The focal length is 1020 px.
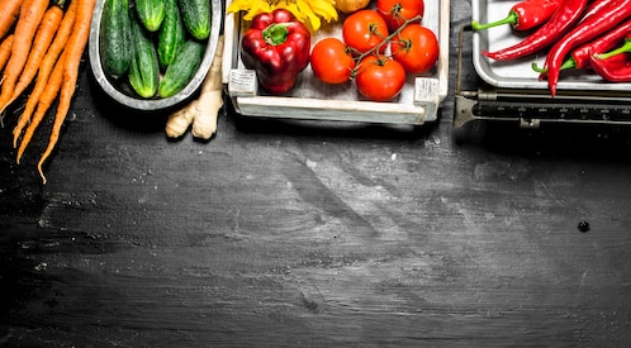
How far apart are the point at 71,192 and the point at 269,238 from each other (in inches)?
17.8

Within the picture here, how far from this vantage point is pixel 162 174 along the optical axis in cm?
227

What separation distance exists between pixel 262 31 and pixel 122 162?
0.47 m

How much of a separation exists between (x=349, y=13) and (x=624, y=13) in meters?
0.57

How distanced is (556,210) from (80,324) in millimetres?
1063

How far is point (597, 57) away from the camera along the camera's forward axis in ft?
6.49

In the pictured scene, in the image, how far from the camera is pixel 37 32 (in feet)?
7.52

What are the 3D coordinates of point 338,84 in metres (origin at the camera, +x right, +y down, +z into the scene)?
(0.05, -0.19, 2.17)

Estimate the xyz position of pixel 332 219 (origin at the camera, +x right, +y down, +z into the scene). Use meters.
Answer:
(0.04, 0.10, 2.23)

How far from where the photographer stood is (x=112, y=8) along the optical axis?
2.18 metres

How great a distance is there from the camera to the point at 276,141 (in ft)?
7.41

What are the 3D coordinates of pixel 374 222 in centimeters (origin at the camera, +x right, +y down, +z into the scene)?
(13, 11, 222)

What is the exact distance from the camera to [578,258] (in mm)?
2186

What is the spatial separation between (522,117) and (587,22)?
0.23 m

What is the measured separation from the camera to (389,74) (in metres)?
2.07

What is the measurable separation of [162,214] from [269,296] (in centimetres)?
30

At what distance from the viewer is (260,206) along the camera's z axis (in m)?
2.24

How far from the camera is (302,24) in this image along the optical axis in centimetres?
210
